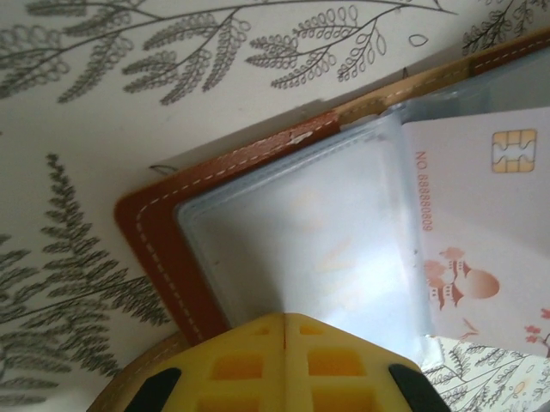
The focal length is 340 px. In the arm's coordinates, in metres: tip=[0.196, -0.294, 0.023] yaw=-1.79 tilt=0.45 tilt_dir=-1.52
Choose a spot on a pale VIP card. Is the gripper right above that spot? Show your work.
Pale VIP card: at (484, 163)
Where the gripper would land: (270, 309)
Gap right in the picture ≈ 0.049 m
Gap up in the picture ≈ 0.045 m
Picture right, in the arm's axes = (cos(yaw), sin(yaw)) = (cos(-1.79), sin(-1.79)) = (-0.217, -0.976)
Picture up, in the arm's axes = (-sin(yaw), cos(yaw)) = (0.976, -0.217)
Move = gap right × picture right + gap up × picture up = 0.049 × (-0.217, -0.976) + 0.045 × (0.976, -0.217) = (0.033, -0.058) m
Goal = tip + move = (0.196, -0.294) + (0.033, -0.058) = (0.229, -0.352) m
Distance to move = √(0.033² + (-0.058)²) = 0.067 m
Lined up (within 0.02 m)? 0.067 ≥ 0.02, so no
